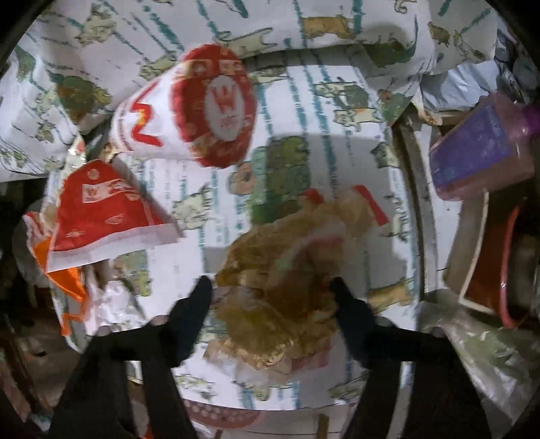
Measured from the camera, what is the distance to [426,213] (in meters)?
0.277

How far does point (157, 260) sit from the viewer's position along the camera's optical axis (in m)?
0.168

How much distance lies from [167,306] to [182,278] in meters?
0.035

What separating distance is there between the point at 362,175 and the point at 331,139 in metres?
0.036

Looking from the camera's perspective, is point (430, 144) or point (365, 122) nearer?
point (365, 122)

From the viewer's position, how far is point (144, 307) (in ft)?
0.549

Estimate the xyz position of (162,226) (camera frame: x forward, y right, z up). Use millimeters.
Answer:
(158, -89, -1)

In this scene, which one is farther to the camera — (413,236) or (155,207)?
(155,207)

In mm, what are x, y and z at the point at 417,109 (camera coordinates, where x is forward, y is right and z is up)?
(200, 206, 161)

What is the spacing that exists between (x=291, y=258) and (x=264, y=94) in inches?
5.84

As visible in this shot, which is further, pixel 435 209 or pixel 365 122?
pixel 435 209

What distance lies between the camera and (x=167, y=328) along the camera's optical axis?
0.067 m

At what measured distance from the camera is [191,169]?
168 mm

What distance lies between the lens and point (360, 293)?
0.134 meters

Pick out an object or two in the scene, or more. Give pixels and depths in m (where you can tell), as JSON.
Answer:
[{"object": "paper cup", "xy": [189, 108], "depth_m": 0.090}, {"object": "cat-print sheet", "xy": [337, 101], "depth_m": 0.147}, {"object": "purple bottle", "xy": [479, 152]}]

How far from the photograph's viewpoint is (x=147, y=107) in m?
0.093

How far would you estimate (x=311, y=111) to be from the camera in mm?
151

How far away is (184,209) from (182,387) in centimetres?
18.4
